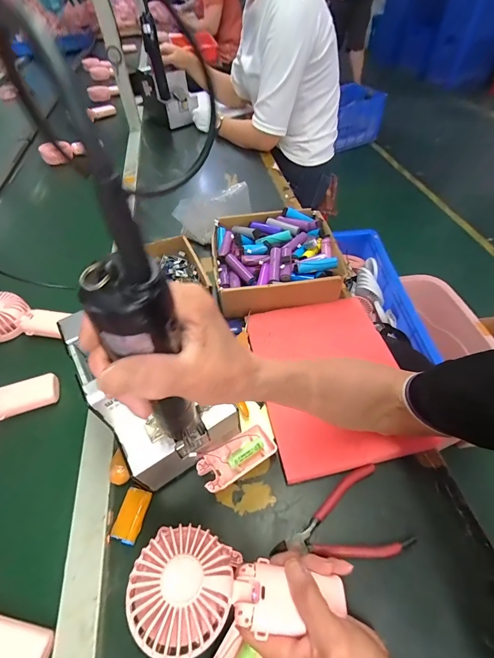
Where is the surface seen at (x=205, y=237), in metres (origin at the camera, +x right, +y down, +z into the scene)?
(-0.084, -0.188, 0.635)

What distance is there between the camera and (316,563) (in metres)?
0.286

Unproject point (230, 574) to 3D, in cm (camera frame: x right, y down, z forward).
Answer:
(-1.4, 20.9, 26.4)

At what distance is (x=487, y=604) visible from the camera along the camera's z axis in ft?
0.971

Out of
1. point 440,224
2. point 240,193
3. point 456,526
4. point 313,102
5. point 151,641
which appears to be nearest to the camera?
point 151,641

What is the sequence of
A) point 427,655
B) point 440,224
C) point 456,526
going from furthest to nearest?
1. point 440,224
2. point 456,526
3. point 427,655

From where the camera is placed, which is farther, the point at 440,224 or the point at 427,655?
the point at 440,224

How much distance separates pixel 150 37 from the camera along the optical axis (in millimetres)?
847

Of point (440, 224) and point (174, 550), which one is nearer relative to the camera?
point (174, 550)

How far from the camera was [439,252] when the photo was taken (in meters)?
1.550

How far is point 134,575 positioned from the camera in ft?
0.843

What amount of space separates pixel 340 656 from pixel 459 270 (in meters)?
1.821

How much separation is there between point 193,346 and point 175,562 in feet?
0.669

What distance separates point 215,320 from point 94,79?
69.14 inches

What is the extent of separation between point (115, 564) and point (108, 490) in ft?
0.242

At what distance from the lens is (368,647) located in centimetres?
23.8

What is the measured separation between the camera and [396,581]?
0.311 m

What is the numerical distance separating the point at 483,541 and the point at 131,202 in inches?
35.54

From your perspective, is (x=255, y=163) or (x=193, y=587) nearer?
(x=193, y=587)

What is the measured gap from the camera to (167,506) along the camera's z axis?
1.205 ft

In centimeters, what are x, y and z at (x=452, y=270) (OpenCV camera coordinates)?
(108.0, -30.8, 162.8)

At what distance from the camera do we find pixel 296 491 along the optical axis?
363 millimetres

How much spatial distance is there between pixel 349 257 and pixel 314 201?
0.767ft
